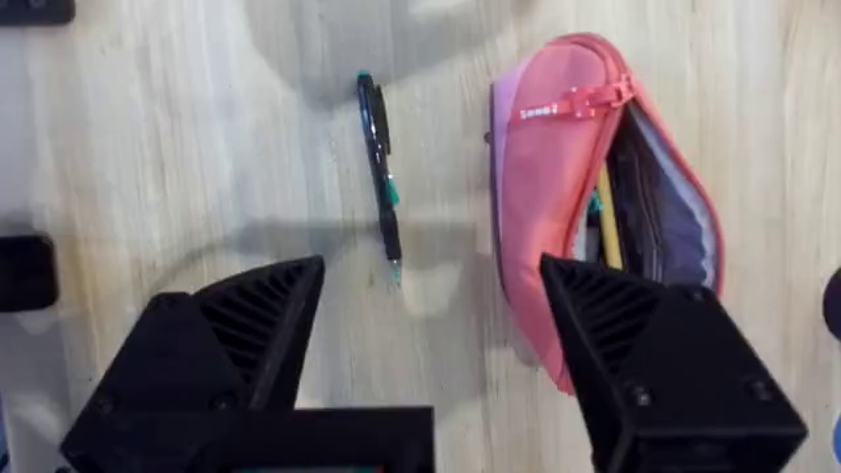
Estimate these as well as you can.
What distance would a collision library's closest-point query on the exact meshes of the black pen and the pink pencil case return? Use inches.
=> Roughly 2.5 in
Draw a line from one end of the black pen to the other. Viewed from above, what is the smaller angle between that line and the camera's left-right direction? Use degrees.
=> Roughly 81°
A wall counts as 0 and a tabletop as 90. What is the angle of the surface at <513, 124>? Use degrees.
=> Roughly 16°
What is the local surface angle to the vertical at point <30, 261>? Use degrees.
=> Roughly 85°
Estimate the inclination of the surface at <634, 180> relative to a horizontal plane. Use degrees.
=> Roughly 83°
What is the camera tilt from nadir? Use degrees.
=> Roughly 11°
